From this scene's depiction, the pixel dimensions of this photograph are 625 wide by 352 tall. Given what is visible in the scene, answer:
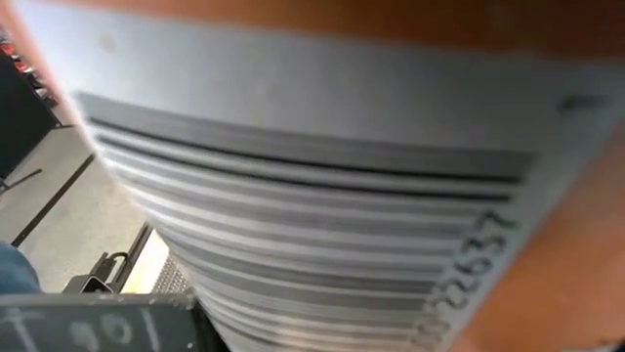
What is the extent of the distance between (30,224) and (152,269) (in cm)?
216.1

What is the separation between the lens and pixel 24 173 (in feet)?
7.894

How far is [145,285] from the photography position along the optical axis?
0.429 m

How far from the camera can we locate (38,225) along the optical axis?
1931 millimetres

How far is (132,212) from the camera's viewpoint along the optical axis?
6.233ft

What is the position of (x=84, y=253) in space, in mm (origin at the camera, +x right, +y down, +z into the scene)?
(-1249, 406, 1689)

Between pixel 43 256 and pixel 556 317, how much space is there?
7.573 ft

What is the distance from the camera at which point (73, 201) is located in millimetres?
2072

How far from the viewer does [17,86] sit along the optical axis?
2.544 metres

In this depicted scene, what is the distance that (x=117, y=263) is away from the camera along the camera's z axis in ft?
1.473

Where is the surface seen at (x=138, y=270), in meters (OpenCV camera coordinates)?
(-0.255, 0.132, 0.451)

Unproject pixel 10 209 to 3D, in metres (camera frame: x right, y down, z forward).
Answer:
(-2.042, 0.208, 2.090)

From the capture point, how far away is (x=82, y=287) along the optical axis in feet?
1.231

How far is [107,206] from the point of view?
78.04 inches
